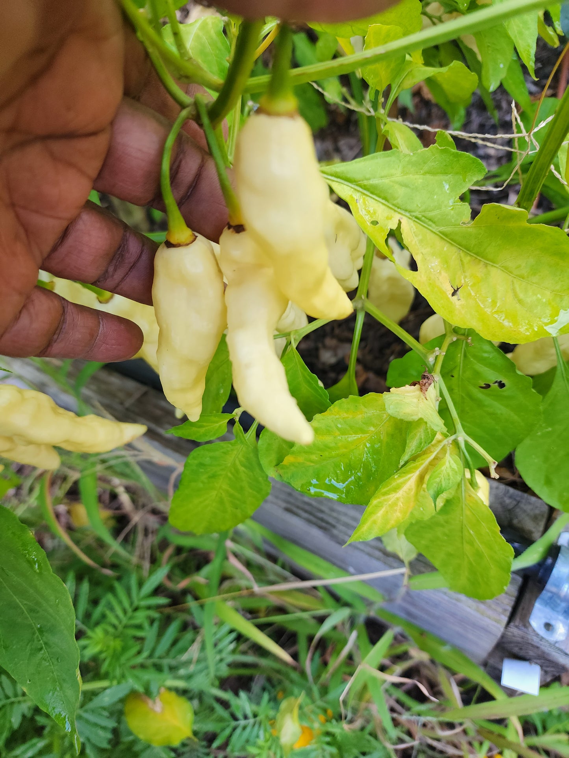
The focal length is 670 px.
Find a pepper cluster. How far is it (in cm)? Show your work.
Position in the image: (257, 276)
Opposite edges: (196, 419), (307, 126)
Size in pixels = sqrt((307 - 196)^2 + (419 - 126)^2) = 313 px
Physical size ≈ 9.0 cm
Distance = focal length * physical size / size in pixels = 670 * 9.0 / 313 = 19.3 cm
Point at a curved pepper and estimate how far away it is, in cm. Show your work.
Position in the image: (258, 338)
Opposite edges: (234, 229), (284, 438)
Size in pixels = sqrt((284 - 234)^2 + (438 - 229)^2) = 215 px
Physical size ≈ 6.2 cm
Distance = focal length * physical size / size in pixels = 670 * 6.2 / 215 = 19.3 cm
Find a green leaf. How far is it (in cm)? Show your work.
Position in the image: (479, 393)
Opposite edges: (410, 352), (529, 430)
Size in pixels = sqrt((529 - 410)^2 + (430 - 352)^2) = 142 px
Physical size ≈ 5.8 cm
Distance = focal length * physical size / size in pixels = 670 * 5.8 / 142 = 27.4 cm
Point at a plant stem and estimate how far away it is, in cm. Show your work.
Position in the image: (167, 196)
Opposite edges: (175, 244), (180, 114)
Size in pixels = sqrt((180 - 175)^2 + (244 - 114)^2) = 130 px
Physical size ≈ 3.9 cm
Distance = focal length * physical size / size in pixels = 670 * 3.9 / 130 = 20.1 cm
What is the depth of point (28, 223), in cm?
24.6
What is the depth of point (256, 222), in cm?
16.9
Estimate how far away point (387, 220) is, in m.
0.222
